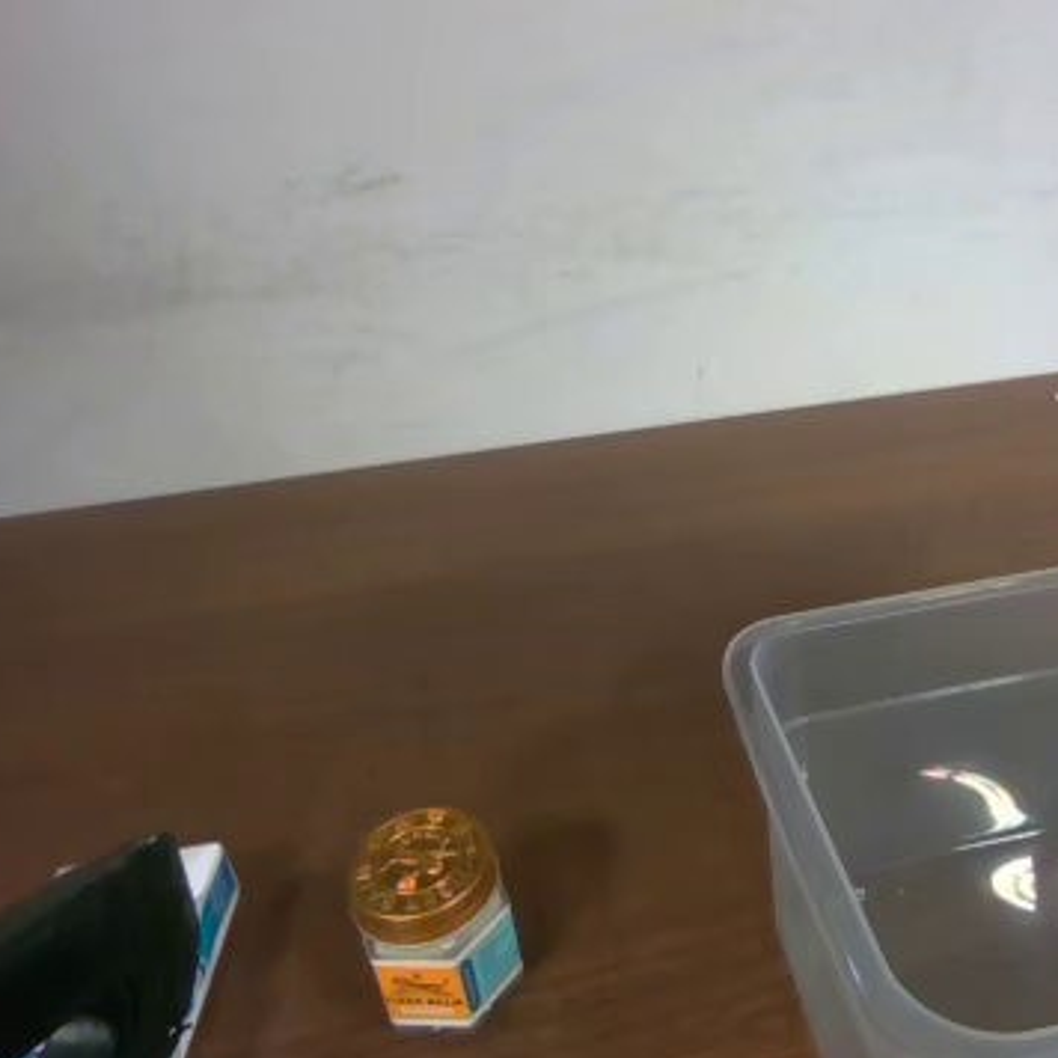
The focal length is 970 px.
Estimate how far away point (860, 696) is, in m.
0.270
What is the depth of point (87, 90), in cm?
49.3
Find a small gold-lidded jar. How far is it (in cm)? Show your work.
Location: (432, 907)
Edge pixels: (364, 938), (505, 902)
Size in pixels = sqrt((505 - 364)^2 + (938 - 902)^2) = 146 px
Real size ≈ 3.7 cm
Depth = focal length * real size / size in pixels = 970 * 3.7 / 146 = 24.6 cm
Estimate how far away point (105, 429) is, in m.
0.571
